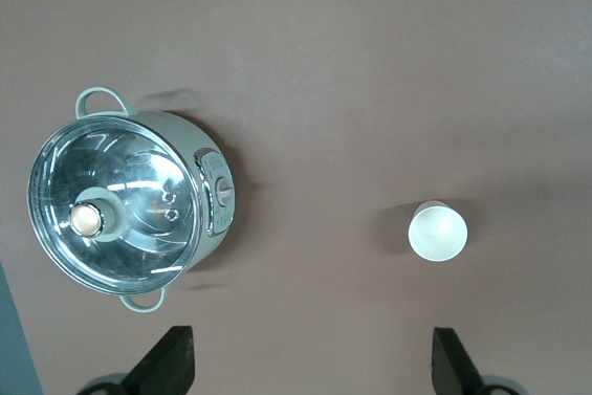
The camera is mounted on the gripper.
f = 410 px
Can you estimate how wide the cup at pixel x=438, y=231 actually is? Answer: Approximately 7.6cm.
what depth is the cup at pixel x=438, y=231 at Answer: Approximately 54.4cm.
